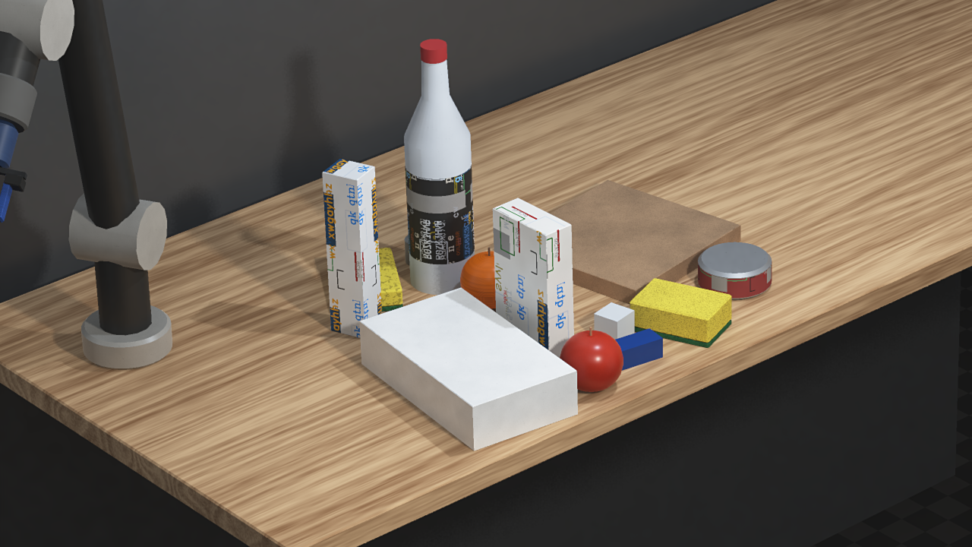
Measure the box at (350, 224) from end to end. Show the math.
Physical size ≈ 20.9 cm
Edges: (348, 161), (356, 337)
Size in pixels = √((356 - 348)² + (337 - 161)²) = 176 px
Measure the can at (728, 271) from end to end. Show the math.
Physical size ≈ 8.3 cm
Edges: (698, 271), (771, 271)
Size in pixels = 771 - 698 = 73 px
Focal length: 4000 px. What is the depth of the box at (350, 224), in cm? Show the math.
Depth = focal length × physical size / size in pixels = 4000 × 20.9 / 176 = 475.0 cm
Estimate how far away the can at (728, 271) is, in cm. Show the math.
Depth = focal length × physical size / size in pixels = 4000 × 8.3 / 73 = 454.8 cm
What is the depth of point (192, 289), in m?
4.66
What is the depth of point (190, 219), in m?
4.84
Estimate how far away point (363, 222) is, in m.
4.48
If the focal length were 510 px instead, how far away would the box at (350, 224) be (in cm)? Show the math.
Depth = focal length × physical size / size in pixels = 510 × 20.9 / 176 = 60.6 cm
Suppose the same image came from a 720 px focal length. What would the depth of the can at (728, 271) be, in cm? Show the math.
Depth = focal length × physical size / size in pixels = 720 × 8.3 / 73 = 81.9 cm
